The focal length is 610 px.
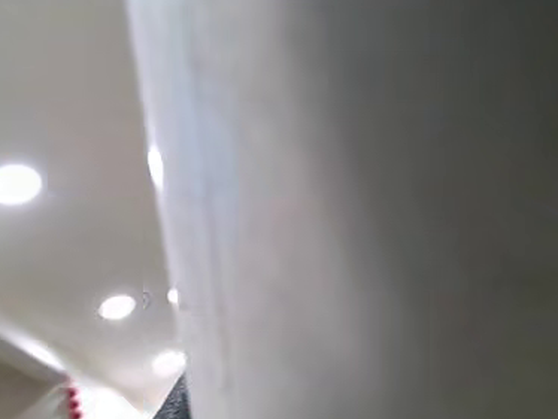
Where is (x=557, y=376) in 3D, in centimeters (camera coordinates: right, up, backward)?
(3.5, -2.1, -7.3)

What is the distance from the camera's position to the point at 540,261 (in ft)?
0.21

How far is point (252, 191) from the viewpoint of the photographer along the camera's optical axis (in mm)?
84

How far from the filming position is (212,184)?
10.7cm

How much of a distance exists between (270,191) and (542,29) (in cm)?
3.8

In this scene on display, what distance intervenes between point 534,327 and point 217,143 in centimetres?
6.0

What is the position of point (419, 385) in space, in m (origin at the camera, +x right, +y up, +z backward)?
(0.015, -0.019, -0.064)

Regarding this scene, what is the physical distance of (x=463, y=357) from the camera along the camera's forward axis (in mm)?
70

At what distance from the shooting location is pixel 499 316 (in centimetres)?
7.4

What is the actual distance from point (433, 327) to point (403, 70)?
0.105 ft

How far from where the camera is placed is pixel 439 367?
2.63 inches

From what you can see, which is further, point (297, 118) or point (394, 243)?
point (297, 118)

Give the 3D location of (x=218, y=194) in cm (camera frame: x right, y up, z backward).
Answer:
(-1.0, 0.2, -10.3)

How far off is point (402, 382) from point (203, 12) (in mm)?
81

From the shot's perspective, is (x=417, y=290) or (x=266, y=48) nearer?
(x=417, y=290)

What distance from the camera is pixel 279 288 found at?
5.5 cm

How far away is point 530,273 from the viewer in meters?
0.07

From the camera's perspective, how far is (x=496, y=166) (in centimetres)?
5.4

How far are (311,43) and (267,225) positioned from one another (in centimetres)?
2.1

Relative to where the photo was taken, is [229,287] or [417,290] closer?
[417,290]
